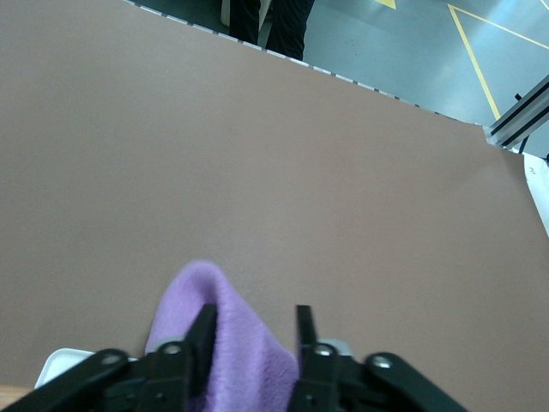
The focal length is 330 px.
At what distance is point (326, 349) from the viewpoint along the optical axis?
117mm

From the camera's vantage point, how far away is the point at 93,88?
1.254 ft

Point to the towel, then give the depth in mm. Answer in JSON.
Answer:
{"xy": [237, 342], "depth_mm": 151}

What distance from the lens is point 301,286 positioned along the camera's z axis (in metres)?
0.33

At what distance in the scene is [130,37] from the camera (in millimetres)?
447

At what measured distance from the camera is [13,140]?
1.050 ft

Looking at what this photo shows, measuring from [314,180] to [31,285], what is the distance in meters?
0.30

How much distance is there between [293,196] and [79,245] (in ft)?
0.72

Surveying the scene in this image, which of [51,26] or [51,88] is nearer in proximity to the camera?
[51,88]

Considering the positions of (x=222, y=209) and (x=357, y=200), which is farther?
(x=357, y=200)

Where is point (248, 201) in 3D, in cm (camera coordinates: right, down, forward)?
(-3.2, -0.9, 36.6)

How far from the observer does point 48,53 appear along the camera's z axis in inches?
15.33

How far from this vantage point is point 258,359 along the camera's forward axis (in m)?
0.15

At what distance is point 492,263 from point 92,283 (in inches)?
18.15

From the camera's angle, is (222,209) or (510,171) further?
(510,171)

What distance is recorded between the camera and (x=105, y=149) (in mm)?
346

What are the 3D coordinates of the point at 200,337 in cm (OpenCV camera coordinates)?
(-3.0, 5.0, 12.9)

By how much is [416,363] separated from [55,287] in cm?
33.2
